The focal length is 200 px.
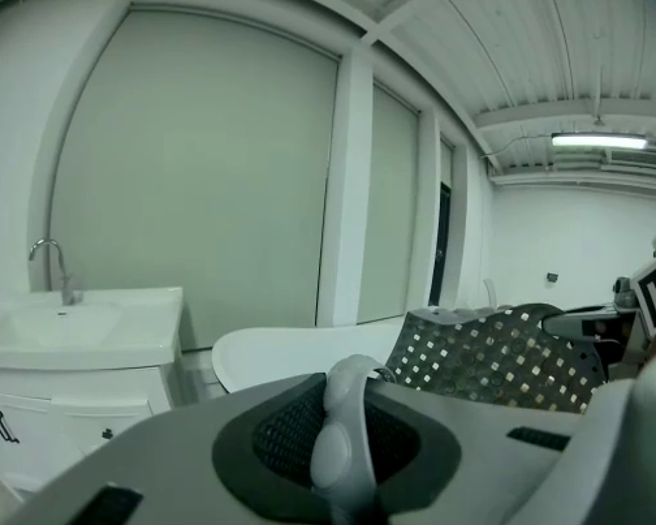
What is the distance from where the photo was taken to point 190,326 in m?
0.89

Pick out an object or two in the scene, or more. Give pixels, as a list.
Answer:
- mat (492, 354)

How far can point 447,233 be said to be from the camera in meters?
2.41

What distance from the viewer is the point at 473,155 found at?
229.7cm

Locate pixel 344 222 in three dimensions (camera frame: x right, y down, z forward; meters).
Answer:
(0.098, -0.247, 1.193)

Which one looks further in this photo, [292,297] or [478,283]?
[478,283]

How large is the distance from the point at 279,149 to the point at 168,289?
95.3 cm

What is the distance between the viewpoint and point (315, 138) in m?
1.20

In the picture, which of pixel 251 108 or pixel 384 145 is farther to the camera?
pixel 384 145

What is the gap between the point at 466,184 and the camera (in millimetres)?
2199

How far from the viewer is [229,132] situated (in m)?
0.91

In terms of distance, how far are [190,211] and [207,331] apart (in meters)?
0.64

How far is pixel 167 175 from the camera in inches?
30.37

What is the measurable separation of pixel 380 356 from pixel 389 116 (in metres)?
2.02

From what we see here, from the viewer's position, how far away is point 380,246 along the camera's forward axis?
63.10 inches

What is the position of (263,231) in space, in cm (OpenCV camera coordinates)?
(-36.2, -17.9, 108.3)

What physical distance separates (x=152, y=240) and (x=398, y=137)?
2.02 metres

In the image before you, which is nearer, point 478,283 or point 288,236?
point 288,236
